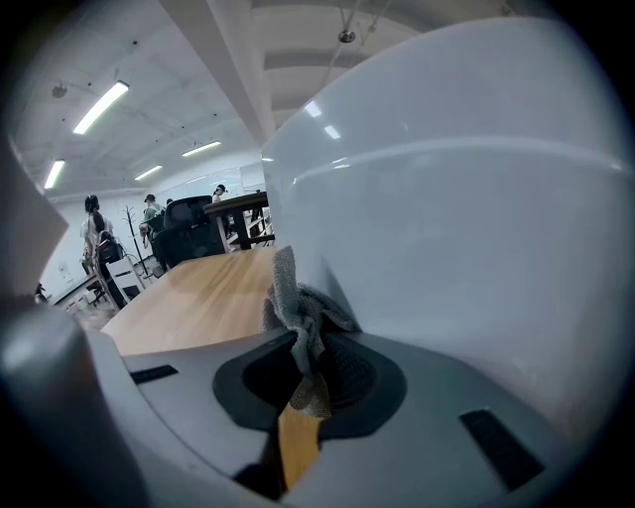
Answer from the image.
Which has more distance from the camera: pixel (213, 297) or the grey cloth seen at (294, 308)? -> pixel (213, 297)
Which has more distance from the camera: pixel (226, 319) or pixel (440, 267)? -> pixel (226, 319)
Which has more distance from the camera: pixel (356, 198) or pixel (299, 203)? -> pixel (299, 203)
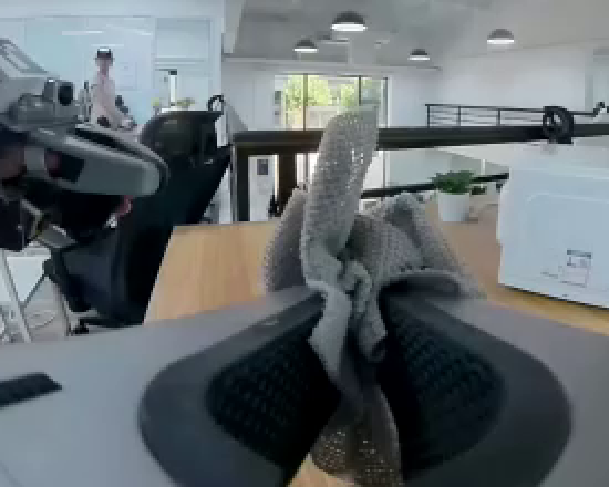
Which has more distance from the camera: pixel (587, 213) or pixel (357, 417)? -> pixel (587, 213)
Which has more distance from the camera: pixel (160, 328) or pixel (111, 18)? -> pixel (111, 18)
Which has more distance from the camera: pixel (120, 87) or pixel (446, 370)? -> pixel (120, 87)
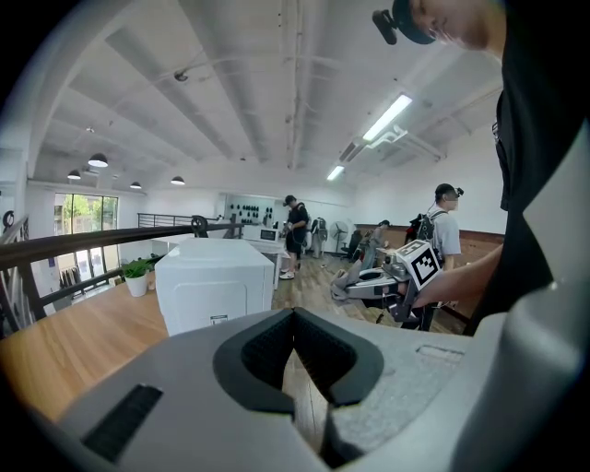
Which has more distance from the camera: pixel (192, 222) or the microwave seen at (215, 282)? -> pixel (192, 222)
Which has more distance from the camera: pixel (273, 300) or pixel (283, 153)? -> pixel (283, 153)
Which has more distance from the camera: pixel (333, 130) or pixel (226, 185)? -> pixel (226, 185)
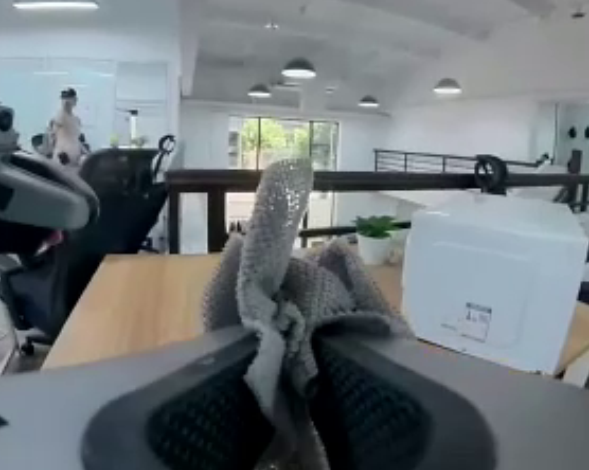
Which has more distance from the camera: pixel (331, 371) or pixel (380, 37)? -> pixel (380, 37)
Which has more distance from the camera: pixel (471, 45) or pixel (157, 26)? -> pixel (471, 45)
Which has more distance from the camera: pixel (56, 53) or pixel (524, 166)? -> pixel (524, 166)
